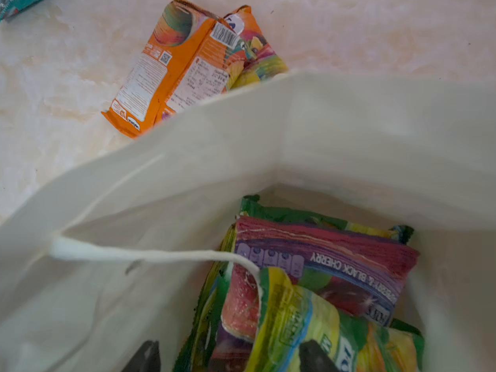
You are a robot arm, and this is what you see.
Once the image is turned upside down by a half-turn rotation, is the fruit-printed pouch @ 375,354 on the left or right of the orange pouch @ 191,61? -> left
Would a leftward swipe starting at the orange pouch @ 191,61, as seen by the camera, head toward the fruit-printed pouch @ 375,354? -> no
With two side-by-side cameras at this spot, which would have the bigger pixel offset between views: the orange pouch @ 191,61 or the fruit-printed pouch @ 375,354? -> the fruit-printed pouch
